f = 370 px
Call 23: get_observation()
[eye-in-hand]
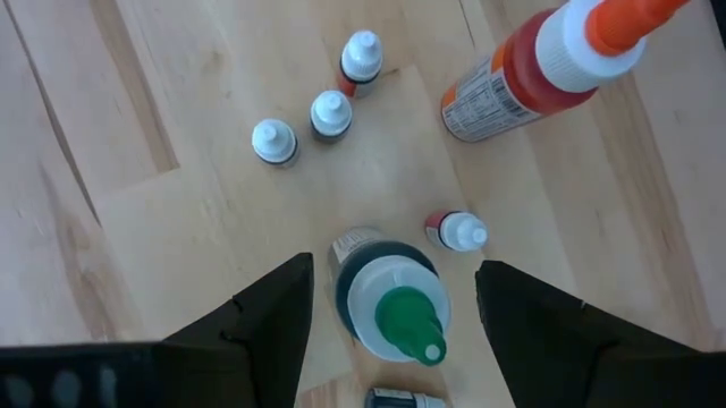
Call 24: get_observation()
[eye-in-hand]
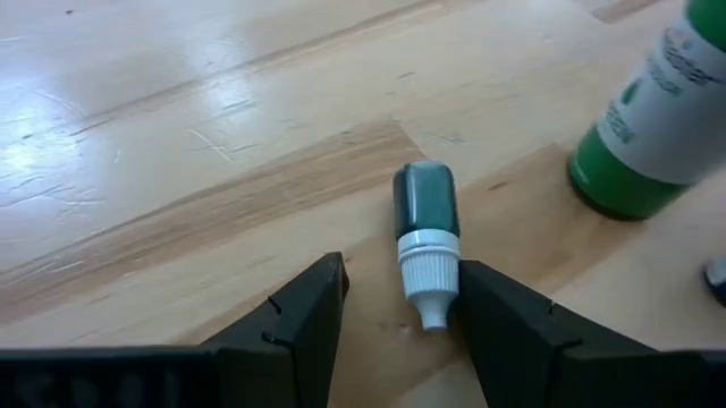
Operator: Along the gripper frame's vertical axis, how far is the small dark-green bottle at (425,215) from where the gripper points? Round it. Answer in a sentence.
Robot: You need 0.02 meters up.
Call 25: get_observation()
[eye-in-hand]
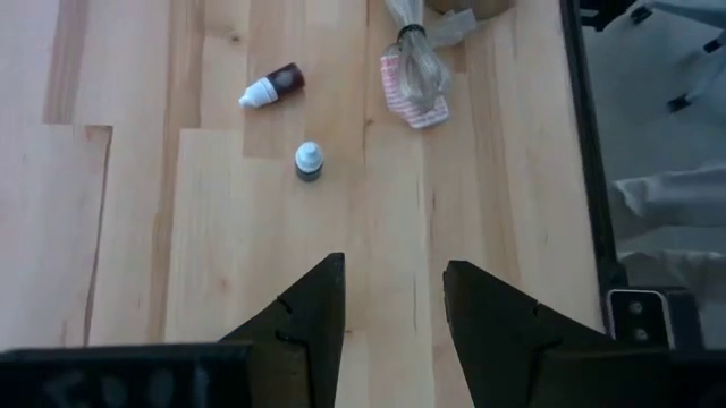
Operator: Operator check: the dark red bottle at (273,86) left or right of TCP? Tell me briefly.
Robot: left
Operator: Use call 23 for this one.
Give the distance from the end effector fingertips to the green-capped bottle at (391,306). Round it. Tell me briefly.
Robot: approx 0.02 meters
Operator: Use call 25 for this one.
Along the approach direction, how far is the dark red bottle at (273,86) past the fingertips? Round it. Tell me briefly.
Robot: 0.18 meters forward.
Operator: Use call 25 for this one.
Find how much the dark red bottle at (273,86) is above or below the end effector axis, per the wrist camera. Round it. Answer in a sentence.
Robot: Move 0.05 meters up.
